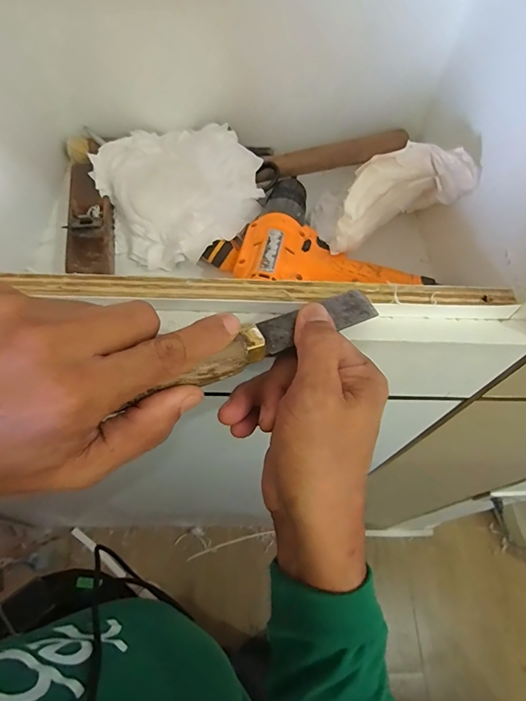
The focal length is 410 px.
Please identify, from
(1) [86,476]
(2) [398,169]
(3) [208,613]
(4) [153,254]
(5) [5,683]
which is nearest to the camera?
(1) [86,476]

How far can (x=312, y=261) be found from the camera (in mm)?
374

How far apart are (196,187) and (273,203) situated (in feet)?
0.259

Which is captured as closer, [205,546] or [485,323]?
[485,323]

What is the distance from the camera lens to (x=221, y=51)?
0.408m

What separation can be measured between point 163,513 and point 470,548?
1.062m

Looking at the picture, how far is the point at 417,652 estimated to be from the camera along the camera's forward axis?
125.4 centimetres

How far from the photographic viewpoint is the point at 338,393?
0.224 m

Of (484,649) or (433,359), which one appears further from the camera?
(484,649)

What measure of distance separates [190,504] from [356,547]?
4.252ft

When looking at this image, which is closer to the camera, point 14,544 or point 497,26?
point 497,26

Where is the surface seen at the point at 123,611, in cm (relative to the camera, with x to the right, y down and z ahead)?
(-13.9, 26.0, 40.6)

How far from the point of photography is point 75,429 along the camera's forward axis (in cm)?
16.6

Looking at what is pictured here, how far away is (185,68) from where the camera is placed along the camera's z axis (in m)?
0.422

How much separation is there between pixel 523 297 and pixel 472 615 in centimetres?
147.8

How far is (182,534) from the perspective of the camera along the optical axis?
1378mm

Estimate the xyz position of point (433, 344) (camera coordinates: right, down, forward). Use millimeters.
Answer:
(123, -5, 294)

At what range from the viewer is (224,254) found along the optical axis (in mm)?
393

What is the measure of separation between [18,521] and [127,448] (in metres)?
1.246

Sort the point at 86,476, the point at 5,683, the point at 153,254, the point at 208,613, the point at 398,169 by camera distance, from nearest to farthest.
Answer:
the point at 86,476, the point at 5,683, the point at 398,169, the point at 153,254, the point at 208,613

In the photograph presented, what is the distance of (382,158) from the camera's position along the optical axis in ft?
1.097

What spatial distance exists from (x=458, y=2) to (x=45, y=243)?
44.9cm

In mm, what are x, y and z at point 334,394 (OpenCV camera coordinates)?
(39, 24, 221)
